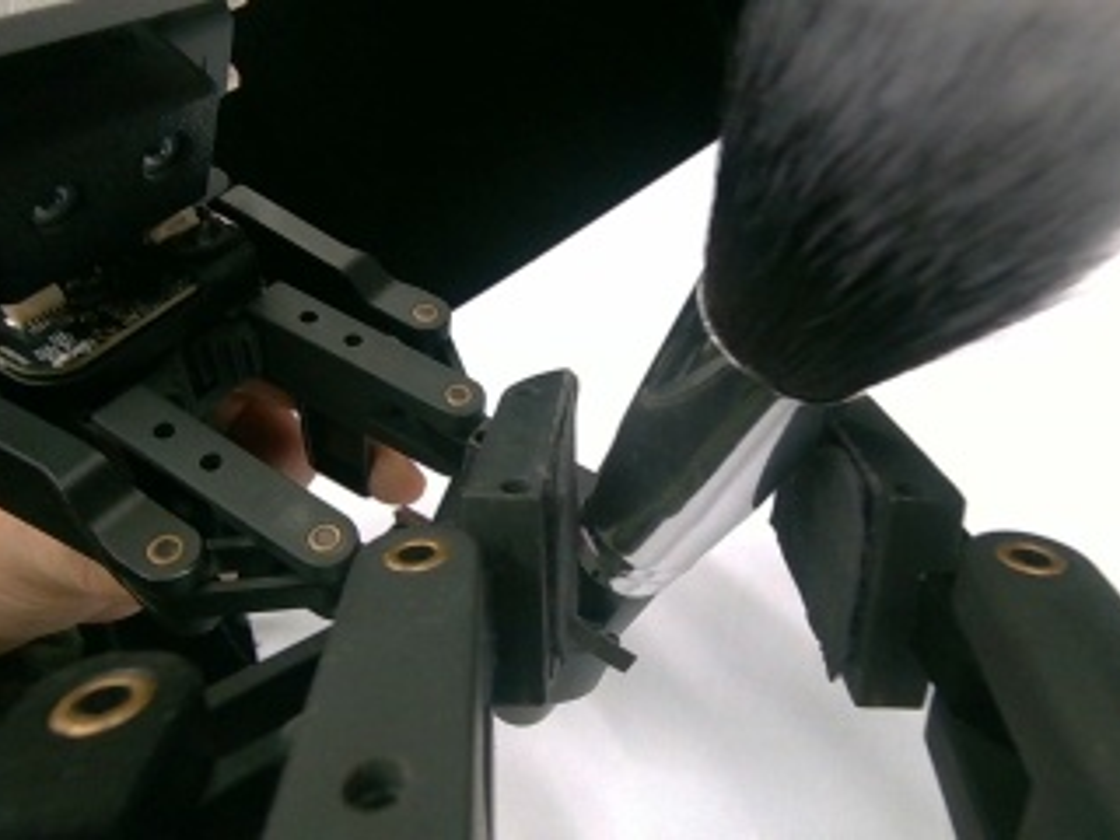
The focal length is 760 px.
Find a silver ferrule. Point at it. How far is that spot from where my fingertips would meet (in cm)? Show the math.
Where the fingertips would meet: pixel (678, 463), depth ≈ 11.2 cm
Silver ferrule: pixel (715, 435), depth ≈ 8.8 cm
Ahead = object depth - fingertip depth = 8.8 - 11.2 = -2.4 cm
Right of the fingertips ≈ 0.2 cm
Down from the fingertips ≈ -0.5 cm
Distance = √(ahead² + right² + down²) = √((-2.4)² + 0.2² + (-0.5)²) = 2.5 cm
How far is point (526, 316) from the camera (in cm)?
45.9
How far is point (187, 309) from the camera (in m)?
0.133
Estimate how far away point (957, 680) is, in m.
0.071
